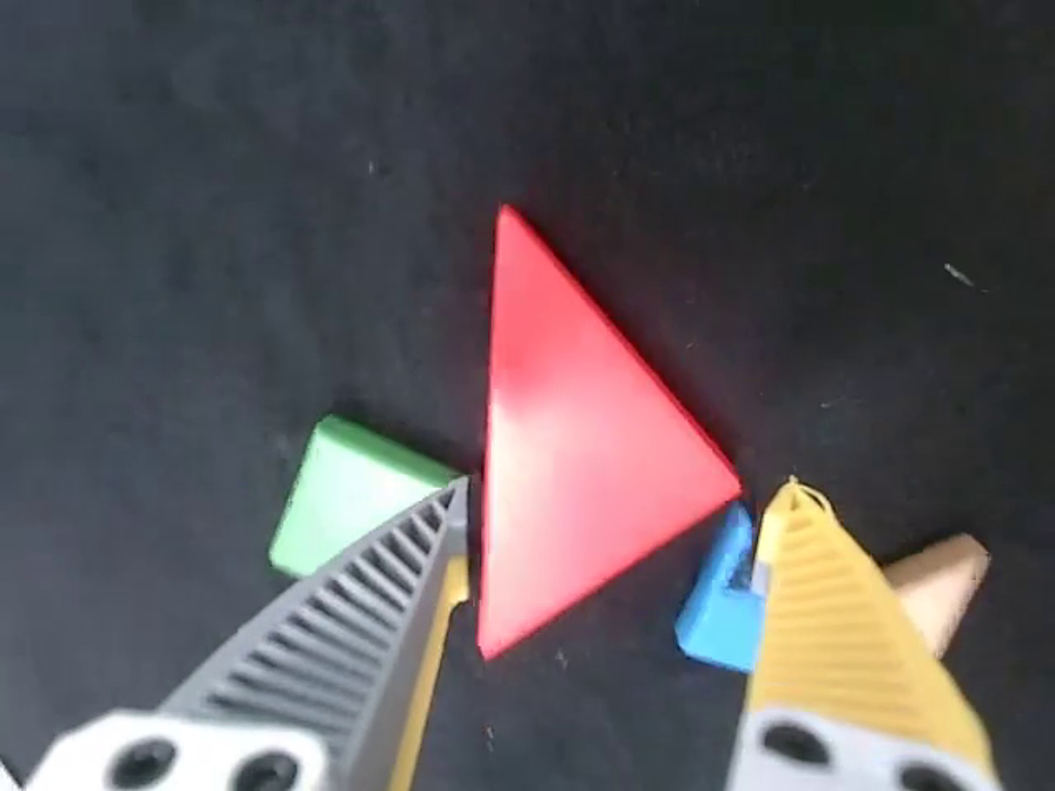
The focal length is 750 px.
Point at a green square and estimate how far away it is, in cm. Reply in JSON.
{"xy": [338, 495], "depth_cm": 15.1}
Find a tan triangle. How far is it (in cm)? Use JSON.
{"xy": [938, 575], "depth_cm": 14.8}
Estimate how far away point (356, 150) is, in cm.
13.2
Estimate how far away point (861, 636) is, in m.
0.093
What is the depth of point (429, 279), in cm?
13.9
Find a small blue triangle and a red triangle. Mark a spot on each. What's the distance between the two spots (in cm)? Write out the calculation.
Small blue triangle: at (719, 597), depth ≈ 15.3 cm
Red triangle: at (577, 421), depth ≈ 14.2 cm
Gap in the image plane ≈ 4.7 cm
Depth gap = 15.3 − 14.2 = 1.1 cm
Distance = √(gap in the image plane² + depth gap²) = √(4.7² + 1.1²) = 4.8 cm
